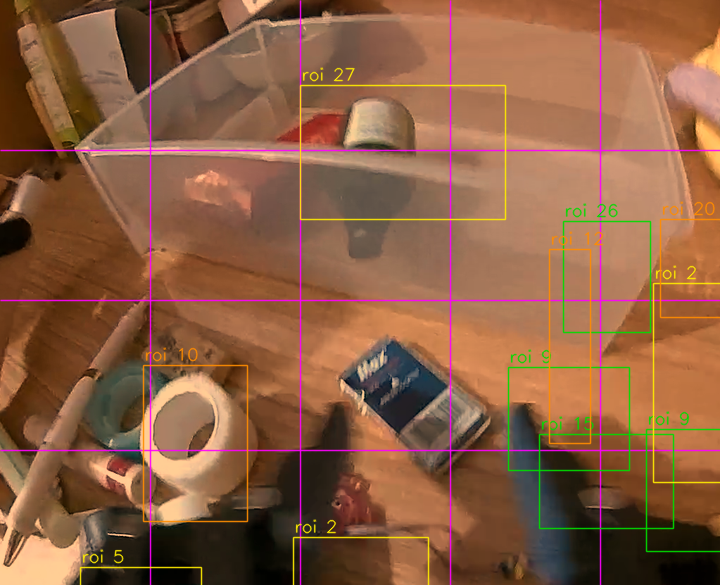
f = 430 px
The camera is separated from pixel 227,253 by 20.6 cm.
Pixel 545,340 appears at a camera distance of 15.7 cm.
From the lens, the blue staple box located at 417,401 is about 14.3 cm away.
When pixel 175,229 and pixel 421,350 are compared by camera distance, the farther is pixel 175,229.
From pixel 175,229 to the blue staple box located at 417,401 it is 14.8 cm.
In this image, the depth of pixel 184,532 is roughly 7.1 cm.
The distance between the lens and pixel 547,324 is 14.8 cm.
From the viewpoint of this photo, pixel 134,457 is 14.3 cm away.
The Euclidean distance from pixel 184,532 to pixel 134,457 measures 9.1 cm.
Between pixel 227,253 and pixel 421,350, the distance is 10.6 cm.
